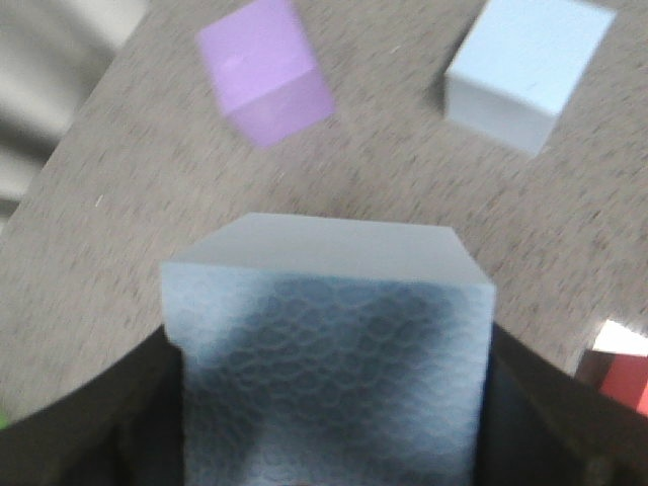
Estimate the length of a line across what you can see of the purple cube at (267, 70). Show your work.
Physical size ≈ 6.3 cm
Edges: (216, 92), (313, 51)
Size in the image = √((313 − 216)² + (92 − 51)²) = 105 px
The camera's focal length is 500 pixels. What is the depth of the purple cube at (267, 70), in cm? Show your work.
Distance from the camera = focal length × physical size / size in the image = 500 × 6.3 / 105 = 30.0 cm
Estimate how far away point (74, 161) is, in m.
0.385
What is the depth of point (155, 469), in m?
0.082
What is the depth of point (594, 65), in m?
0.308
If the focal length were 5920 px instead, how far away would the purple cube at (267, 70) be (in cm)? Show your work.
Distance from the camera = focal length × physical size / size in the image = 5920 × 6.3 / 105 = 355.2 cm
